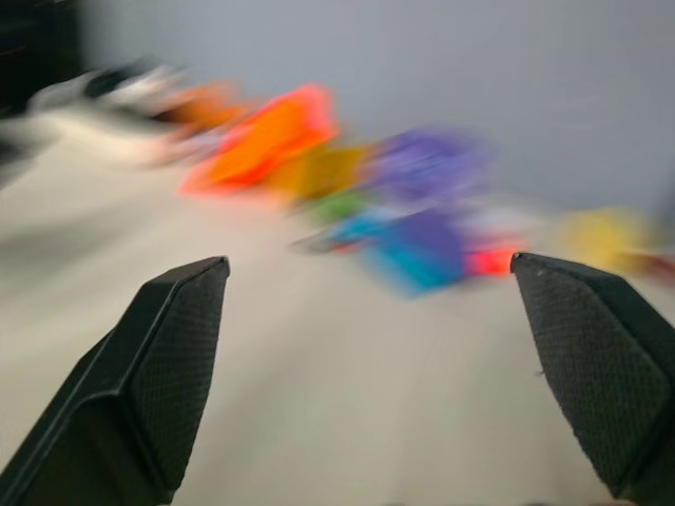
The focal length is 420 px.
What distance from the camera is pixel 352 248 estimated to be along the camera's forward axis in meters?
0.439

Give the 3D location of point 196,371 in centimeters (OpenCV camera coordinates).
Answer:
(-2.6, 2.3, 7.9)

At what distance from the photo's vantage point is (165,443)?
2.58 inches

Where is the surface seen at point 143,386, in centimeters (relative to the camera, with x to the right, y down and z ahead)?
(-2.7, 1.9, 6.0)

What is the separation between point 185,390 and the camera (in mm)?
73

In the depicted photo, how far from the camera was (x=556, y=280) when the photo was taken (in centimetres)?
8.4

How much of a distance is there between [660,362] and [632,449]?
15 millimetres

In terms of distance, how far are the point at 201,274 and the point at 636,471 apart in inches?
3.16

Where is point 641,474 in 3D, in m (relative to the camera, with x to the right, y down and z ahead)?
(0.046, 0.033, 0.062)

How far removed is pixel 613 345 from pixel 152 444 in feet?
0.242

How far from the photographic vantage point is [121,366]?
0.192 feet

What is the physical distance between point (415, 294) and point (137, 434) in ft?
1.101

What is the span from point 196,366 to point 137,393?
21mm

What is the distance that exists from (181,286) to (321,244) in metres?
0.373

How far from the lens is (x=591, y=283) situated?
7.4 cm

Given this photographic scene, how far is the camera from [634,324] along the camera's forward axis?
6.4 centimetres

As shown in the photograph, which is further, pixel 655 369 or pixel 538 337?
pixel 538 337

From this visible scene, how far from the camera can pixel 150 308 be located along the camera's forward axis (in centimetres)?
6.8

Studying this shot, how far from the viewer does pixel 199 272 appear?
0.276 feet
